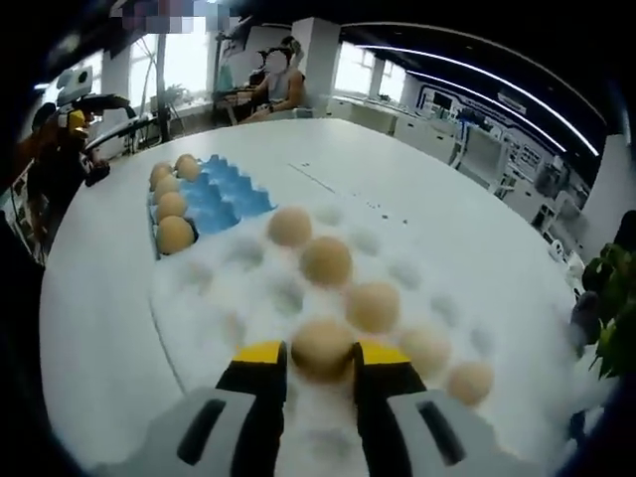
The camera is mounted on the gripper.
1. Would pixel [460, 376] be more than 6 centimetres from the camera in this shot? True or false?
true
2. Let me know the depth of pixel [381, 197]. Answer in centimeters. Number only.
35.1
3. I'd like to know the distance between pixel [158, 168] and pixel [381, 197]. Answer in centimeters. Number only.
38.2
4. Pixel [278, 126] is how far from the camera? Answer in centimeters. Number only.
66.8
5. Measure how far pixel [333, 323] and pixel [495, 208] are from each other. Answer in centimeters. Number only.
64.3
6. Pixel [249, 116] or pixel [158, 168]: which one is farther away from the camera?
pixel [249, 116]
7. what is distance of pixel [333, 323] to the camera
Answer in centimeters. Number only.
11.9
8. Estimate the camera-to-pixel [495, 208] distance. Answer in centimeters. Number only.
46.1
